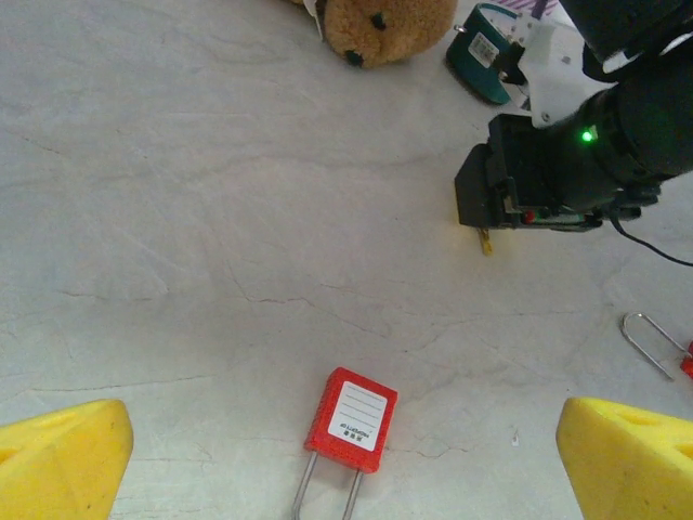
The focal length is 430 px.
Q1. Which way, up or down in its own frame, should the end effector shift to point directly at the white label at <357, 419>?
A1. down

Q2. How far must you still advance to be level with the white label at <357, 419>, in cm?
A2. 10.0 centimetres

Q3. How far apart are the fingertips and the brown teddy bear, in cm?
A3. 36.4 centimetres

